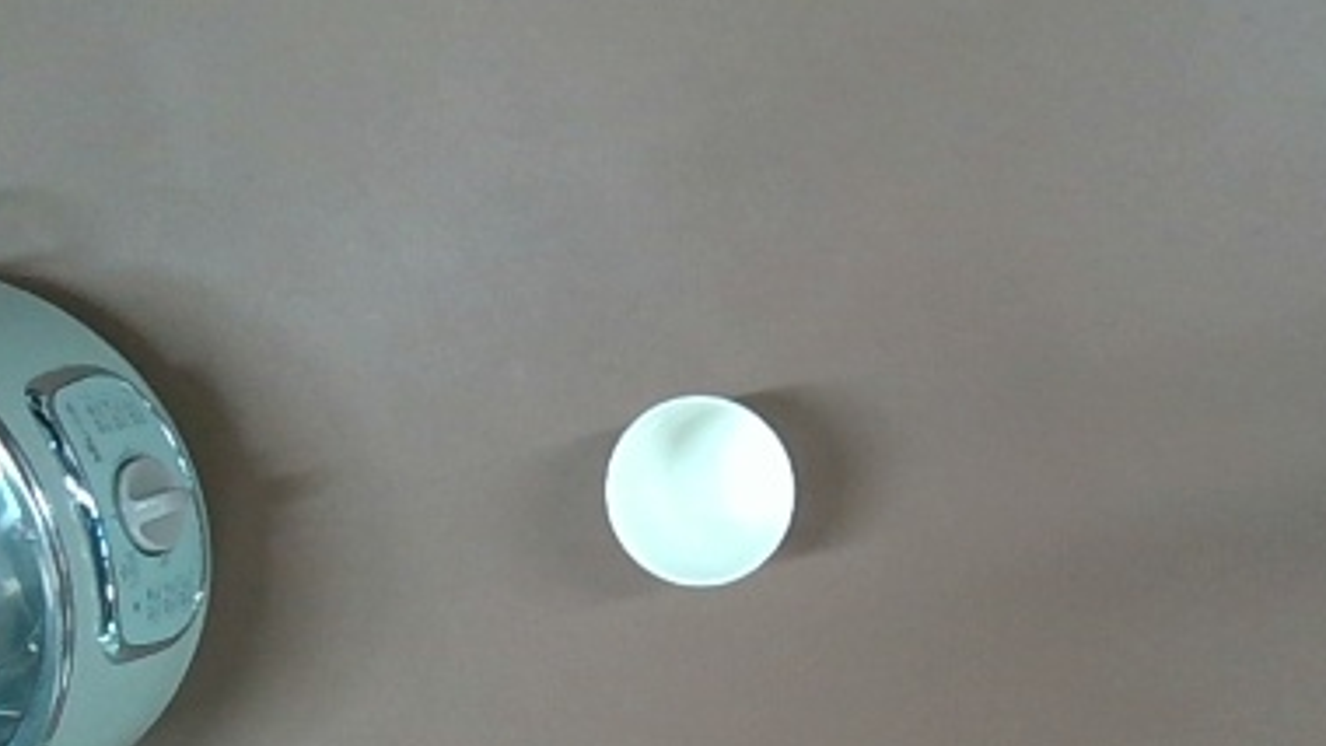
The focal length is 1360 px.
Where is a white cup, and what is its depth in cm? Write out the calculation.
Pixel: (701, 488)
Edge pixels: (699, 397), (699, 586)
Size in the image = 586 − 397 = 189 px
Actual size ≈ 8.1 cm
Distance = focal length × actual size / size in the image = 1360 × 8.1 / 189 = 58.3 cm
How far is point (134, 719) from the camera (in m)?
0.585
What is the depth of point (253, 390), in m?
0.628
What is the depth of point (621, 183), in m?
0.609
